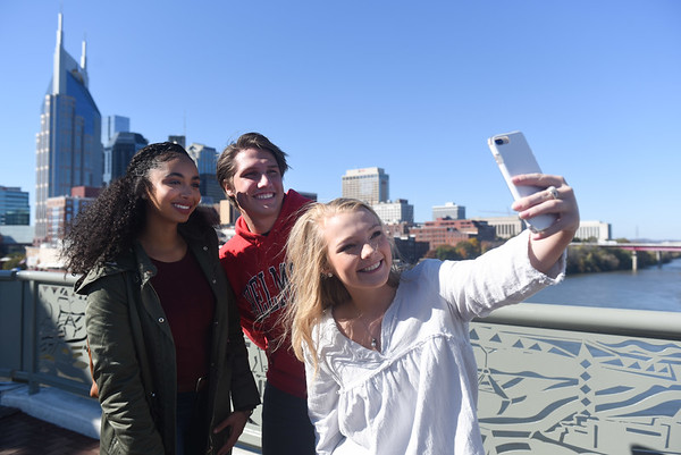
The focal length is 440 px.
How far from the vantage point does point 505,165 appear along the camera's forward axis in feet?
3.05

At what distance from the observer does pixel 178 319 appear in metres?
1.62

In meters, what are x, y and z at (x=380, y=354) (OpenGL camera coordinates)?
(0.11, -0.35, -1.20)

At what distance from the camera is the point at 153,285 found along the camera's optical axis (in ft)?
5.29

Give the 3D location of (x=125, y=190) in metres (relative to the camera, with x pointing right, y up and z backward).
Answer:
(-0.83, 0.14, -1.70)

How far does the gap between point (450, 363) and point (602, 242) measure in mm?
55256

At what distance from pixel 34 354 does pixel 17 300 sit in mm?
454

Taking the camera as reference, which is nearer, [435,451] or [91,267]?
[435,451]

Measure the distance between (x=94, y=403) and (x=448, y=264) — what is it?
10.4 feet

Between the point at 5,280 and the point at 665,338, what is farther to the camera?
the point at 5,280

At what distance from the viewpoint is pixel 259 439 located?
2564 mm

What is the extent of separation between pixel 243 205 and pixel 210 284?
0.37 m

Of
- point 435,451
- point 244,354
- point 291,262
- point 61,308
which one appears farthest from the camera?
point 61,308

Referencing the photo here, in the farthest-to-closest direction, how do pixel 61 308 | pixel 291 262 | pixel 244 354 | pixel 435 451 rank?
1. pixel 61 308
2. pixel 244 354
3. pixel 291 262
4. pixel 435 451

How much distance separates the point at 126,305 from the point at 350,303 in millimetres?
775

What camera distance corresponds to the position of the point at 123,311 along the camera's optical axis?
1.50 metres

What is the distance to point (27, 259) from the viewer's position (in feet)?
209

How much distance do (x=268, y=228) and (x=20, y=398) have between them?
9.66ft

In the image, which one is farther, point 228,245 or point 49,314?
point 49,314

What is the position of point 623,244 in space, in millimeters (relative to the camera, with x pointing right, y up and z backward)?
(27990, -1683, -43406)

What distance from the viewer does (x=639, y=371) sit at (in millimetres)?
1711

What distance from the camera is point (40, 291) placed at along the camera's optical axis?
11.2ft

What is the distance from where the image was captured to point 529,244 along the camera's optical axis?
971mm
